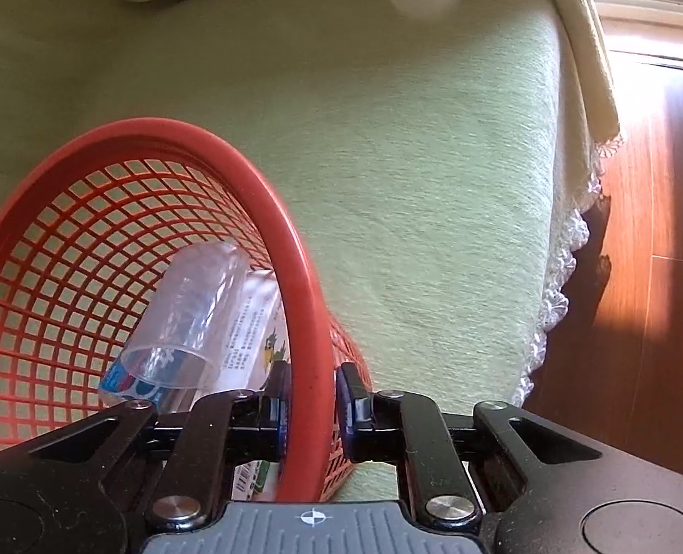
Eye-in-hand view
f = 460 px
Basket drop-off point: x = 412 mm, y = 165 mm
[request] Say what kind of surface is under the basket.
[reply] A pale green cloth cover
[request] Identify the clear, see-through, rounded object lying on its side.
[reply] A plastic cup
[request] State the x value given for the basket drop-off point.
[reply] 412 mm
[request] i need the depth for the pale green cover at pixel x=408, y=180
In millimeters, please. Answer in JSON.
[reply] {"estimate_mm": 282}
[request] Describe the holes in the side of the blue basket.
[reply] The basket is red rather than blue, and its side is a grid of openings.
